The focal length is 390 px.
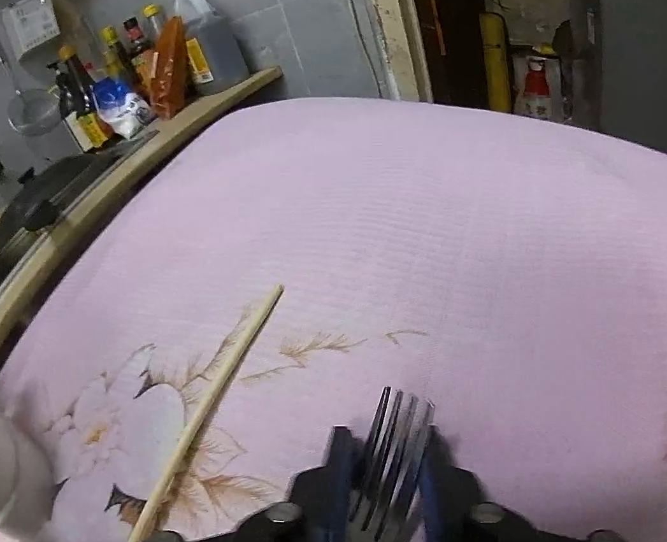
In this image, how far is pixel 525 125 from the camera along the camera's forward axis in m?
0.233

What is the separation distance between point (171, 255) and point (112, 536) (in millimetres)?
168

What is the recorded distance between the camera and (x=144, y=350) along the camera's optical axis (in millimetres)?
183

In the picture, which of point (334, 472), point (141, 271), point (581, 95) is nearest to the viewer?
point (334, 472)

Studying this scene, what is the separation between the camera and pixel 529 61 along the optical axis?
1.219 m

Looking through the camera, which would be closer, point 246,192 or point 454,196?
point 454,196

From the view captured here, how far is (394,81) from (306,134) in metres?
0.414

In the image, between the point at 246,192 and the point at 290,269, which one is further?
the point at 246,192

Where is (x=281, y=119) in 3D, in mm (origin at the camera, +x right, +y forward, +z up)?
(-49, 338, 139)

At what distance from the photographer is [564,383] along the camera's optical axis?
0.106 metres

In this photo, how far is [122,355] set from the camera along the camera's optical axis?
18.9cm

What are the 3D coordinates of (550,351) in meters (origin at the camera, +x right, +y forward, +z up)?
(0.073, 0.116, -0.026)

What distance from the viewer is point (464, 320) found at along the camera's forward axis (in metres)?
0.138

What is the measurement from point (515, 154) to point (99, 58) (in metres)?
0.891

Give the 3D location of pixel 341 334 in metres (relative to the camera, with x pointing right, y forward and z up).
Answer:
(0.003, 0.151, -0.024)

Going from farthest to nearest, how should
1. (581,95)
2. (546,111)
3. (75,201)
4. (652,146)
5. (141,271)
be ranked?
(546,111), (581,95), (652,146), (75,201), (141,271)

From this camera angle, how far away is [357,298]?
0.162 metres

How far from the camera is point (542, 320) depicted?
0.126m

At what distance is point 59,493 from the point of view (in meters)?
0.137

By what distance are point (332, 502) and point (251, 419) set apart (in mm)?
69

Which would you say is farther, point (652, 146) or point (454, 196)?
point (652, 146)

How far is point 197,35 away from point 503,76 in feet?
3.941

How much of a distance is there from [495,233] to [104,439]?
0.676 feet
